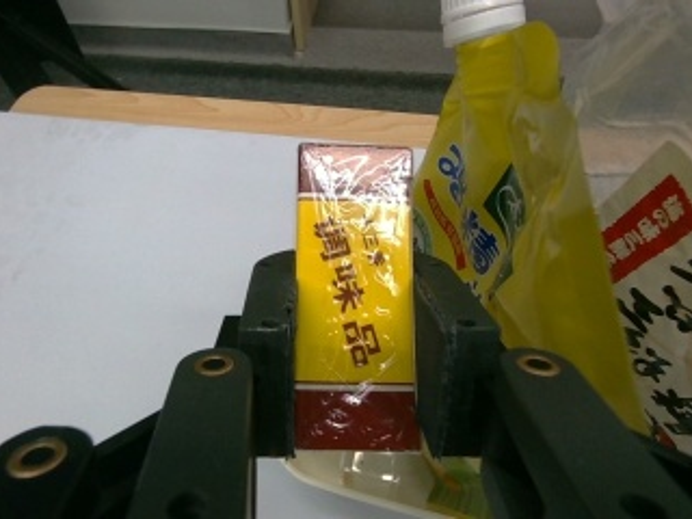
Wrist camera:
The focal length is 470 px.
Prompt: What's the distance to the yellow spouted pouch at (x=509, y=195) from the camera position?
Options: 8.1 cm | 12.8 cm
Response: 12.8 cm

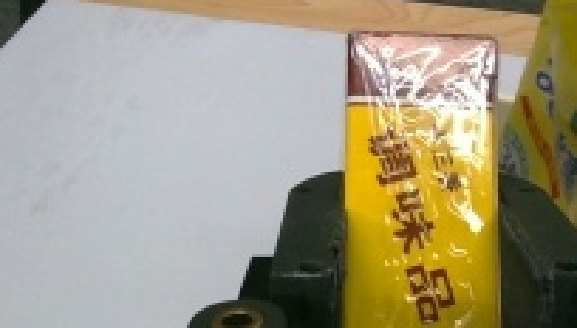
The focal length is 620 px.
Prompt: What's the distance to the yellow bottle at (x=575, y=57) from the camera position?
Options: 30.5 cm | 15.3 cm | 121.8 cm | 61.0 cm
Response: 15.3 cm

